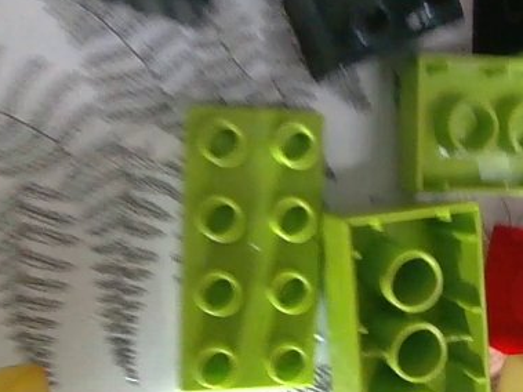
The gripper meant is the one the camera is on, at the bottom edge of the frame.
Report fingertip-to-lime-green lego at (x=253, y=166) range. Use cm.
4.6cm
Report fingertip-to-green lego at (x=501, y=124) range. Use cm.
8.4cm
